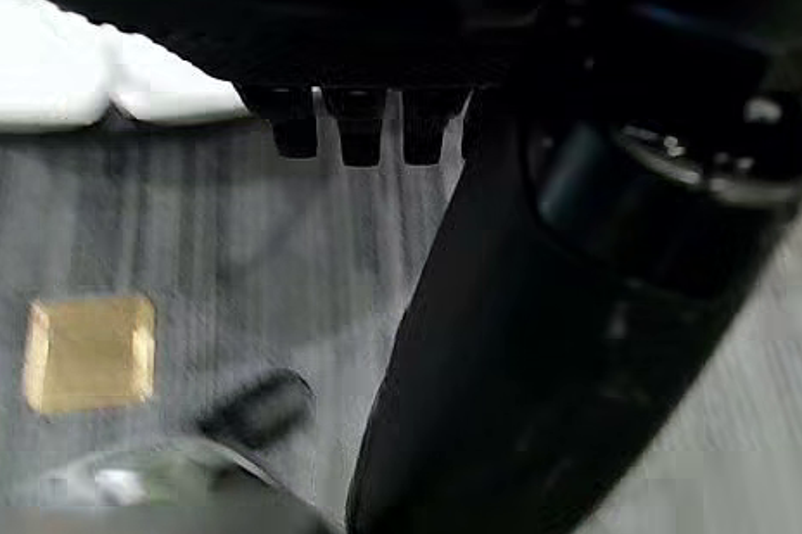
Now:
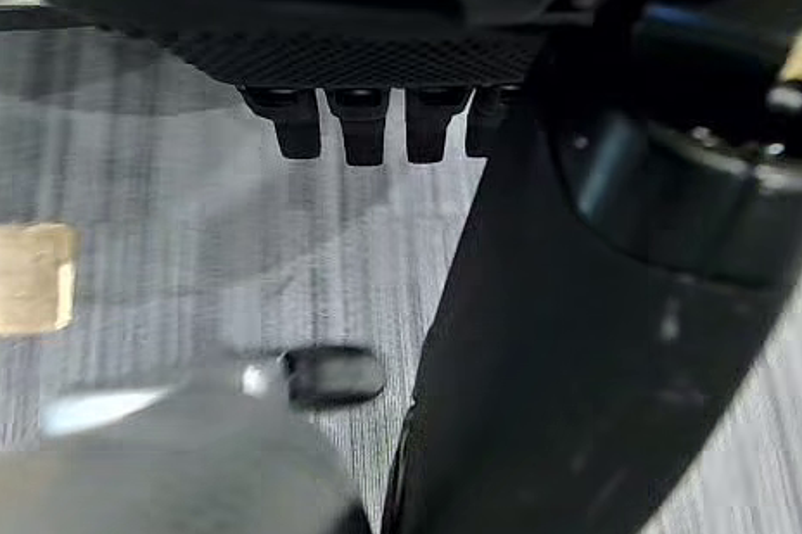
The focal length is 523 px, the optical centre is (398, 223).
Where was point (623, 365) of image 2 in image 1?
on the gripper
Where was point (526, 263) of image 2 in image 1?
on the gripper
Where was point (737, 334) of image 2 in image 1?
on the gripper
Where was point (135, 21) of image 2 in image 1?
on the gripper
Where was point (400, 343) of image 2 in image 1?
hidden
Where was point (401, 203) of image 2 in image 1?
hidden
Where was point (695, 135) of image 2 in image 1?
on the gripper
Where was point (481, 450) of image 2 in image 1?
on the gripper
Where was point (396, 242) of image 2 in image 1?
hidden
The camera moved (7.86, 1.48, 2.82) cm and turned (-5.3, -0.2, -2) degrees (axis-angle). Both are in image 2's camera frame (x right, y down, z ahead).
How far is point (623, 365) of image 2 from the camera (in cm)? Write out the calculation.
In image 1: it moves with the camera, so can't triangulate
Depth ≈ 5.1 cm
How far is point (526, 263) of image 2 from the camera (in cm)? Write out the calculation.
In image 1: it moves with the camera, so can't triangulate
Depth ≈ 5.3 cm
